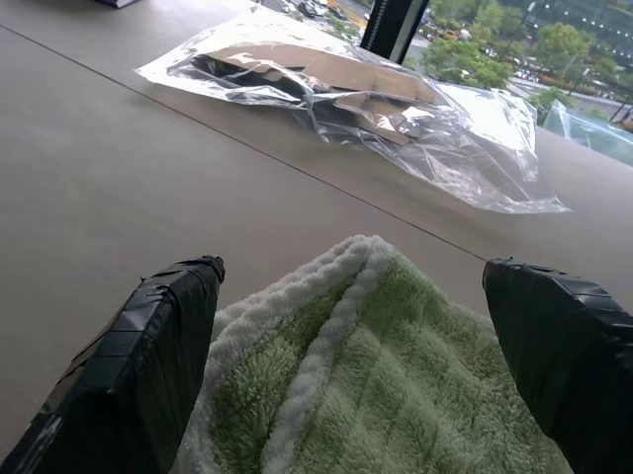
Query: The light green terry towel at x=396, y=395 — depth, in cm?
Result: approximately 11.9cm
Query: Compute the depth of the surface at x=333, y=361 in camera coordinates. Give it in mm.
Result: approximately 121mm
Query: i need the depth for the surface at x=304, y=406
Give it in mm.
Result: approximately 106mm
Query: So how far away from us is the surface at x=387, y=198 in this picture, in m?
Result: approximately 0.275m
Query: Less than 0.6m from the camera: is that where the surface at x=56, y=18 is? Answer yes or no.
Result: yes
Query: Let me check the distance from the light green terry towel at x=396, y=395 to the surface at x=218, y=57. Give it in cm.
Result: approximately 30.8cm
